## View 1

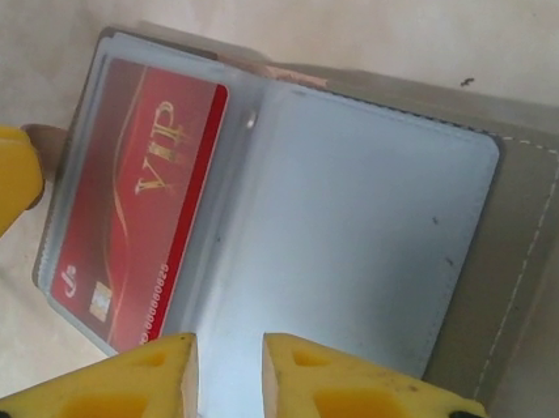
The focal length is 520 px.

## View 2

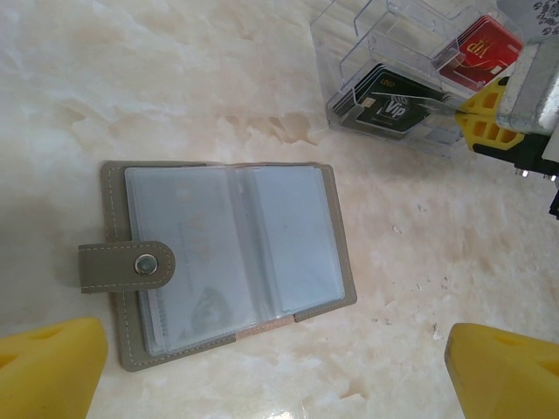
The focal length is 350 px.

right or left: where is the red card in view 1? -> left
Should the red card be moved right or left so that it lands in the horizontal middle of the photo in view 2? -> left
